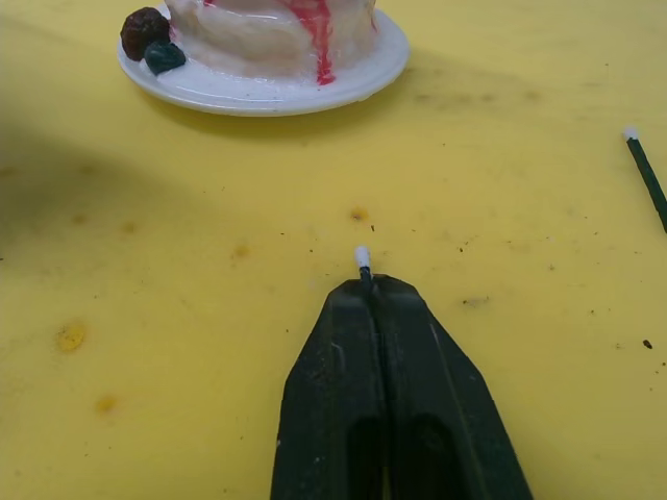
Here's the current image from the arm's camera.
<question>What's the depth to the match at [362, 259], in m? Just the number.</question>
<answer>0.111</answer>
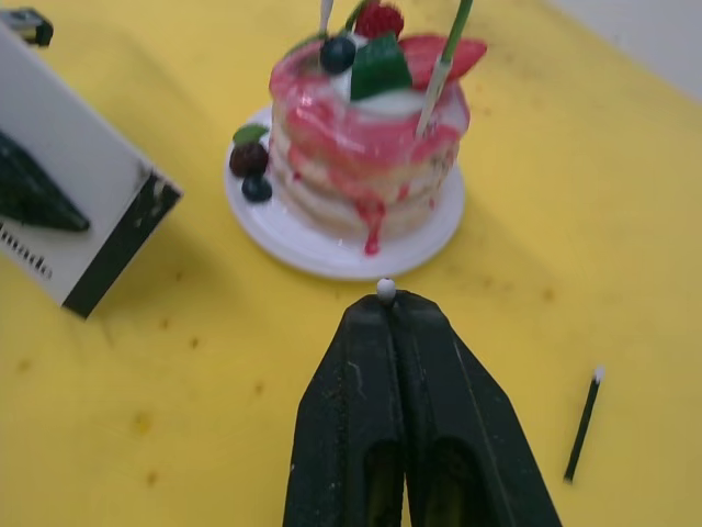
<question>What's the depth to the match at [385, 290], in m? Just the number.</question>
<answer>0.098</answer>
